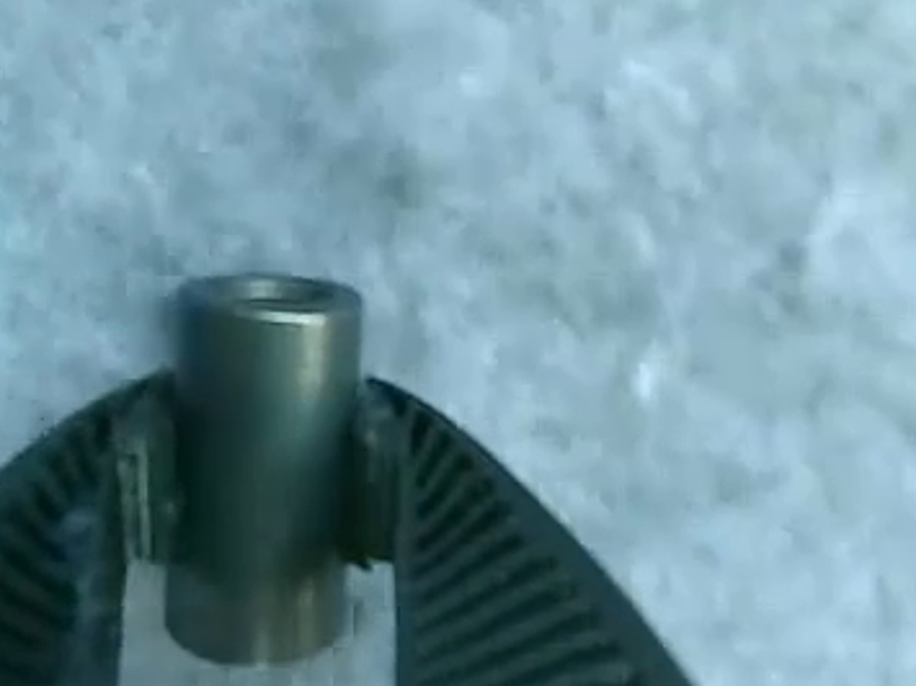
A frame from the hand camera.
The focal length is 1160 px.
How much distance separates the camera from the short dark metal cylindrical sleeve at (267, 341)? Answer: 107 millimetres
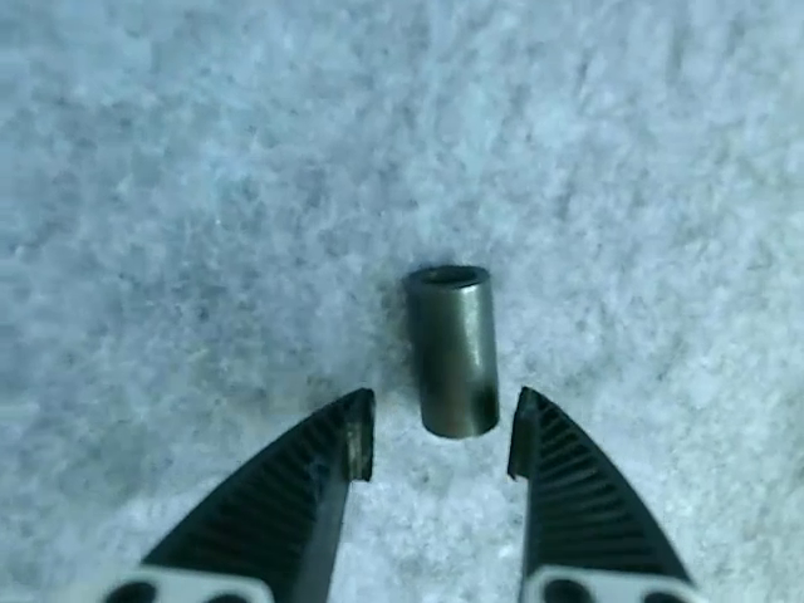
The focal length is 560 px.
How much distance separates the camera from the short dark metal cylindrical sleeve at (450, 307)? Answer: 113 millimetres
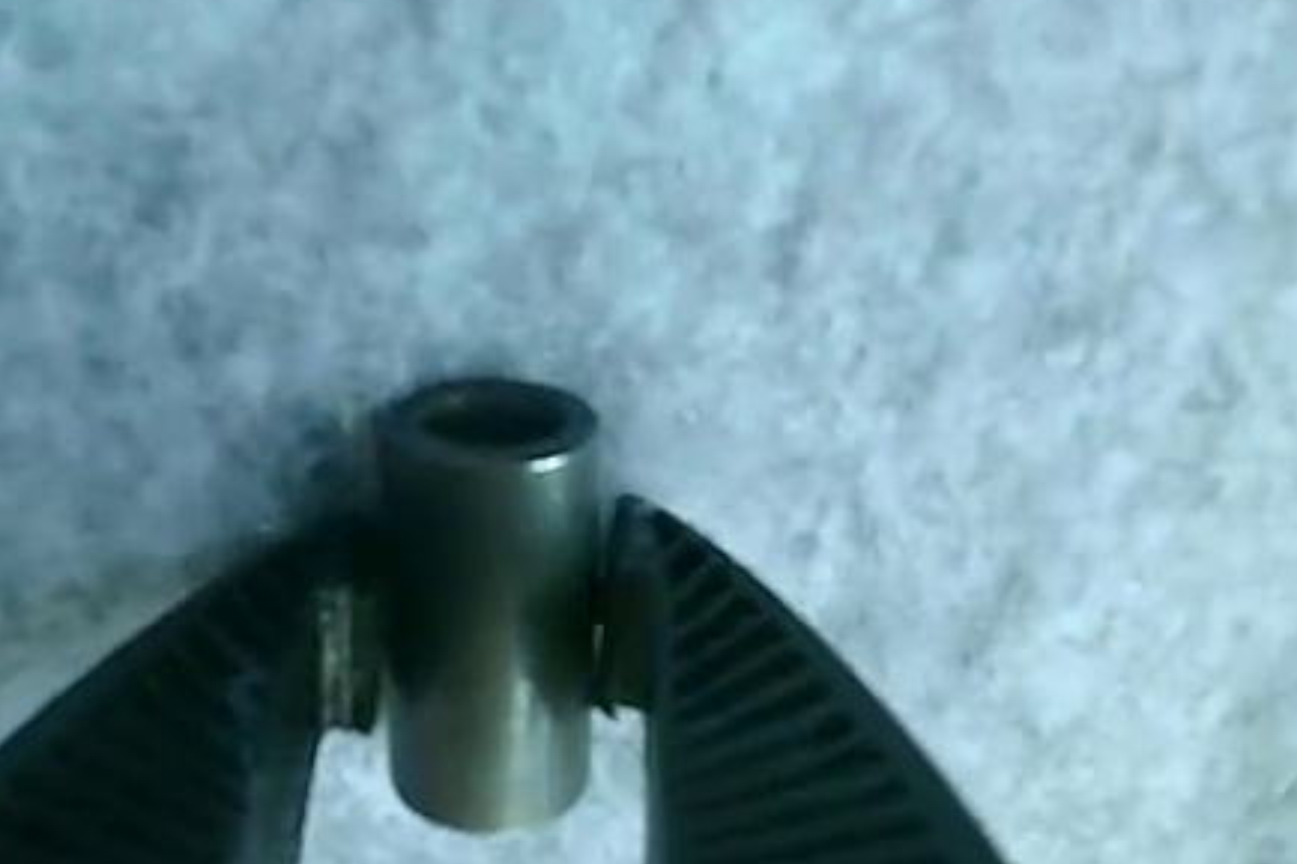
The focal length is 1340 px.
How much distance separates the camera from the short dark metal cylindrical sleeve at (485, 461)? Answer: 101 millimetres
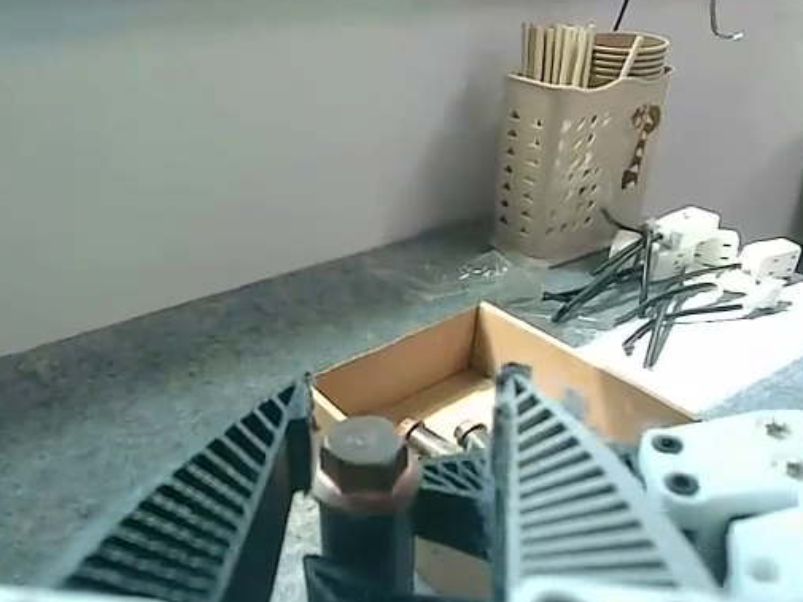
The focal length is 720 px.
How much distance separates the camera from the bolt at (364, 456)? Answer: 126 millimetres
